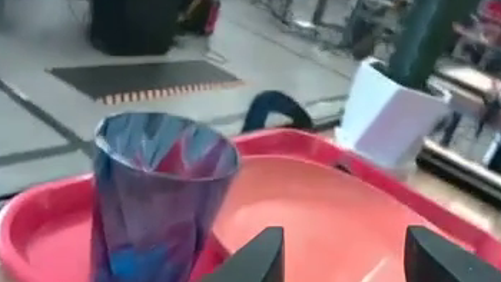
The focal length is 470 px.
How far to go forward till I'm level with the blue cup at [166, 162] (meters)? 0.210 m
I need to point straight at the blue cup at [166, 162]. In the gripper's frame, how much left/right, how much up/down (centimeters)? Left: 11.0 cm and down: 5.1 cm
